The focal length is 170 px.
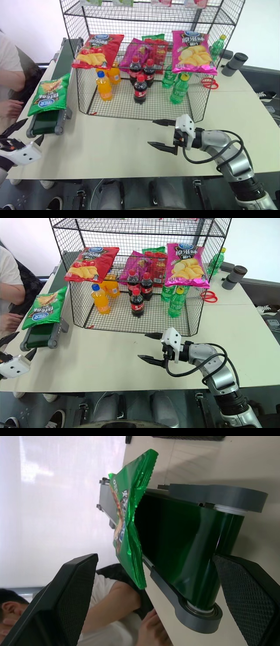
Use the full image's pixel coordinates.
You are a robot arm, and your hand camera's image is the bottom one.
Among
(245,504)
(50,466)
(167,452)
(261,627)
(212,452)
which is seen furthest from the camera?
(50,466)

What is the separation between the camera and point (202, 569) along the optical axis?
115 mm

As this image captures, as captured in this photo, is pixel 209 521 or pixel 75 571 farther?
pixel 209 521

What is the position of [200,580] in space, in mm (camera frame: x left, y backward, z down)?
(-41, -116, 26)

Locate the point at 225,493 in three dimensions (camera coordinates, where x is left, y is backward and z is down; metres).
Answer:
(-0.051, -0.101, -0.029)

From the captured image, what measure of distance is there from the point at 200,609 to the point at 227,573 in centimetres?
4.3

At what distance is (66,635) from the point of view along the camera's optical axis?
0.207 feet

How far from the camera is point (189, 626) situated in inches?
4.63

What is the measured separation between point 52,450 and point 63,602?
890 mm

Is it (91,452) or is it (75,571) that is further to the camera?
(91,452)

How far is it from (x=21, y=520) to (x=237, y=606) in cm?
99.3

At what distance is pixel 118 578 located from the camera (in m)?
0.85

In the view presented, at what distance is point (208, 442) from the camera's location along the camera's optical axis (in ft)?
0.77

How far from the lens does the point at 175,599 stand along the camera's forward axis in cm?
13.0

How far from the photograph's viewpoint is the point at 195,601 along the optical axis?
0.12 meters

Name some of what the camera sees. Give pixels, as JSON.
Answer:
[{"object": "bag", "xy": [127, 523]}, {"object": "belt", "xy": [184, 545]}]

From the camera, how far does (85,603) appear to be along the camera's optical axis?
8.2 centimetres

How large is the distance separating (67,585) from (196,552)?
0.274ft
